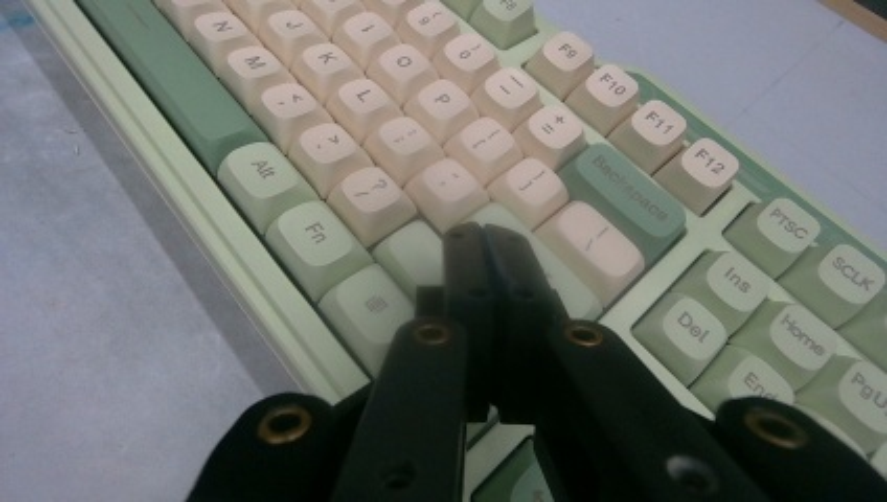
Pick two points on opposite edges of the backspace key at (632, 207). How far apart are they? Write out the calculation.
Real size ≈ 3.6 cm
Edge pixels: (576, 157), (673, 244)
Apparent size = √((673 - 576)² + (244 - 157)²) = 130 px
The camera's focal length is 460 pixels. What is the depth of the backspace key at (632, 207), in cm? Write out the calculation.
Depth = focal length · real size / apparent size = 460 · 3.6 / 130 = 12.7 cm
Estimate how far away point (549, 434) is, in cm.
7.2
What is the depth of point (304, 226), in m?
0.110
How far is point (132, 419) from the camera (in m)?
0.108
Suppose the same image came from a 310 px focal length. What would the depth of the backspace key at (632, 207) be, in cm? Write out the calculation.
Depth = focal length · real size / apparent size = 310 · 3.6 / 130 = 8.6 cm
